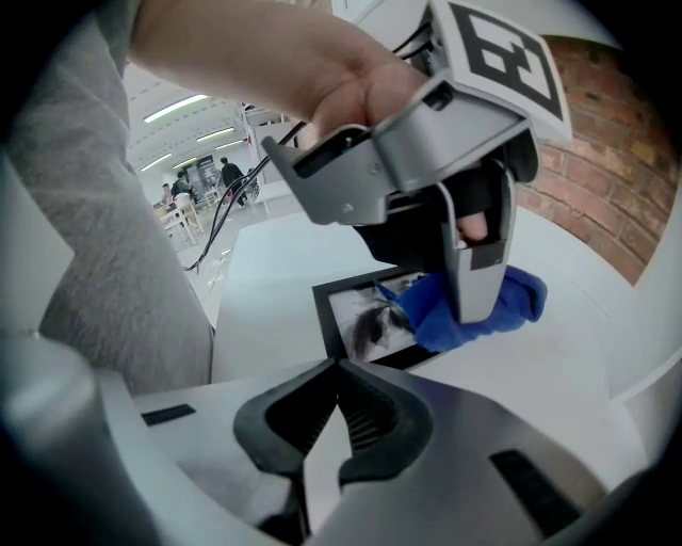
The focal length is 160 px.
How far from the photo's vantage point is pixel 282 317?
0.562ft

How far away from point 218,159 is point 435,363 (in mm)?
4712

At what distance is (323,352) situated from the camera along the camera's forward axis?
0.455ft

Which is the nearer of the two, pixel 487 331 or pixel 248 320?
pixel 487 331

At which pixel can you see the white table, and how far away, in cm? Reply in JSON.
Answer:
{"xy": [268, 267], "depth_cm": 24.5}

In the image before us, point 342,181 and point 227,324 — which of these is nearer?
point 342,181

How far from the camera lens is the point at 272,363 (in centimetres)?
13.2

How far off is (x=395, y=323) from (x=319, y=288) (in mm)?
99

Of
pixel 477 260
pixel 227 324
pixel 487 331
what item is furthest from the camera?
pixel 227 324

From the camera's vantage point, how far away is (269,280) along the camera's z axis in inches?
8.60

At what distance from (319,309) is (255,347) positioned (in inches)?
3.05

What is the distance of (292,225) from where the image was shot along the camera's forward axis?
0.371 m

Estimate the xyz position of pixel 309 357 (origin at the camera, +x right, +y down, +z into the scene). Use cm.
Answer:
(-2.8, 7.2, 13.5)

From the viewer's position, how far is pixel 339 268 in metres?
0.231

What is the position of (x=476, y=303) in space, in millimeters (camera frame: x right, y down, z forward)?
(103, 19, 100)

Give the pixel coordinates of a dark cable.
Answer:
(220, 214)

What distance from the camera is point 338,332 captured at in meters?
0.151

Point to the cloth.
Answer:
[501, 304]

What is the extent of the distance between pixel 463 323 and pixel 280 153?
183mm

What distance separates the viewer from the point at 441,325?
11.6 cm
